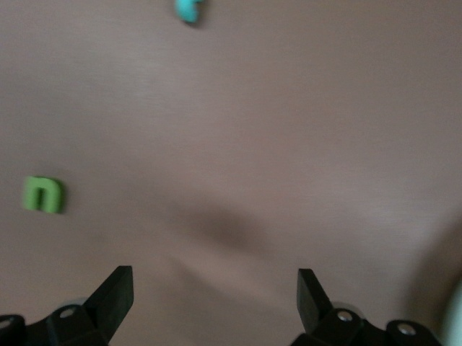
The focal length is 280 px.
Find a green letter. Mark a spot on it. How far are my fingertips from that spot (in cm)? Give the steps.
Where the fingertips would meet: pixel (215, 281), depth: about 16.4 cm
Green letter: pixel (44, 194), depth: about 20.0 cm
Forward = object depth - fingertip depth = 20.0 - 16.4 = 3.6 cm
Right of the fingertips: about -12.6 cm
Down from the fingertips: about -4.9 cm
Straight-line distance = sqrt(forward^2 + right^2 + down^2) = sqrt(3.6^2 + (-12.6)^2 + (-4.9)^2) = 14.0 cm
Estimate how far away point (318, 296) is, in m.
0.120
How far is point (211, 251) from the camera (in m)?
0.205
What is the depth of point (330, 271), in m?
0.206
